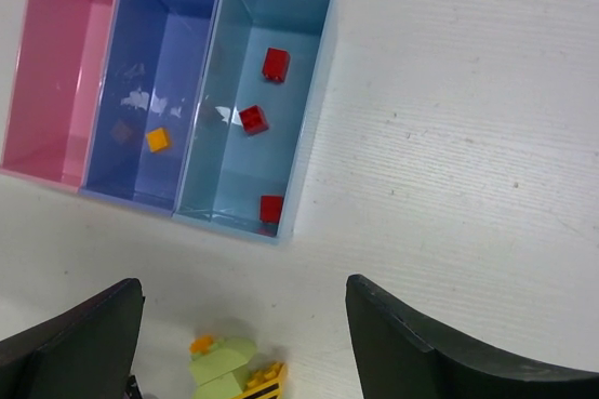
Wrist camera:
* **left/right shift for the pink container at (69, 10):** 14.9 cm to the left
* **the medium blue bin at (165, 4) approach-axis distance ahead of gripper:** 28.5 cm
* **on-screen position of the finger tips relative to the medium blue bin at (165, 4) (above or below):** below
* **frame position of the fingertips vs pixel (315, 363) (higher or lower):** higher
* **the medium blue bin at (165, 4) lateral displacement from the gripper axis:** 6.9 cm to the left
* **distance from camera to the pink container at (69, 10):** 35.0 cm
